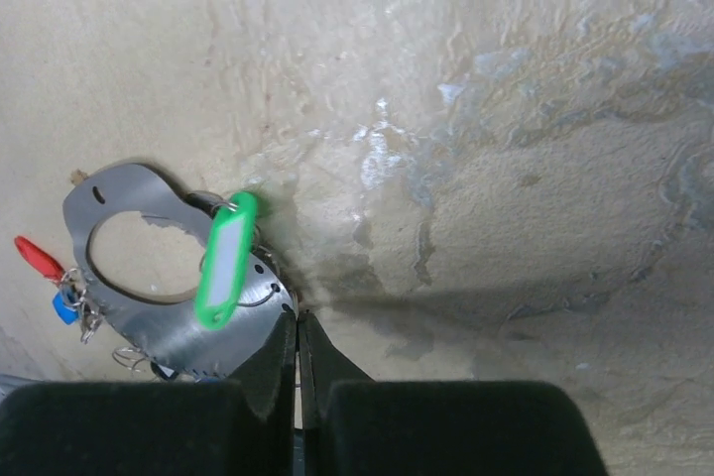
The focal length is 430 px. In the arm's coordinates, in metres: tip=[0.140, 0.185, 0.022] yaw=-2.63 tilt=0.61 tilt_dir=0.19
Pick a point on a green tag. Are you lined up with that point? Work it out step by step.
Green tag: pixel (233, 225)
Spot straight below the gripper: (319, 297)
Offset right in the picture ≈ -0.026 m
Offset up in the picture ≈ 0.029 m
Picture right, in the arm's axes = (cos(yaw), sin(yaw)) = (cos(-2.63), sin(-2.63)) = (-0.872, -0.490)
Picture up, in the arm's axes = (-sin(yaw), cos(yaw)) = (0.490, -0.872)
Move = offset right × picture right + offset up × picture up = -0.026 × (-0.872, -0.490) + 0.029 × (0.490, -0.872) = (0.037, -0.013) m
Goal = tip + move = (0.140, 0.185) + (0.037, -0.013) = (0.177, 0.172) m
Length of the move = √(0.037² + (-0.013)²) = 0.039 m
Lined up (within 0.02 m)? 0.039 ≥ 0.02, so no
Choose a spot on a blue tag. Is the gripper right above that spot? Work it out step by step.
Blue tag: pixel (66, 312)
Spot straight below the gripper: (319, 297)
Offset right in the picture ≈ -0.189 m
Offset up in the picture ≈ -0.102 m
Picture right, in the arm's axes = (cos(yaw), sin(yaw)) = (cos(-2.63), sin(-2.63)) = (-0.872, -0.490)
Picture up, in the arm's axes = (-sin(yaw), cos(yaw)) = (0.490, -0.872)
Move = offset right × picture right + offset up × picture up = -0.189 × (-0.872, -0.490) + (-0.102) × (0.490, -0.872) = (0.115, 0.182) m
Goal = tip + move = (0.140, 0.185) + (0.115, 0.182) = (0.255, 0.367) m
Length of the move = √(0.115² + 0.182²) = 0.215 m
Lined up (within 0.02 m)? 0.215 ≥ 0.02, so no
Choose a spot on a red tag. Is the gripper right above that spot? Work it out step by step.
Red tag: pixel (44, 263)
Spot straight below the gripper: (319, 297)
Offset right in the picture ≈ -0.200 m
Offset up in the picture ≈ -0.066 m (measured in the arm's xy plane; from this camera angle, the point appears above the landing spot)
Picture right, in the arm's axes = (cos(yaw), sin(yaw)) = (cos(-2.63), sin(-2.63)) = (-0.872, -0.490)
Picture up, in the arm's axes = (-sin(yaw), cos(yaw)) = (0.490, -0.872)
Move = offset right × picture right + offset up × picture up = -0.200 × (-0.872, -0.490) + (-0.066) × (0.490, -0.872) = (0.142, 0.156) m
Goal = tip + move = (0.140, 0.185) + (0.142, 0.156) = (0.282, 0.341) m
Length of the move = √(0.142² + 0.156²) = 0.211 m
Lined up (within 0.02 m)? 0.211 ≥ 0.02, so no
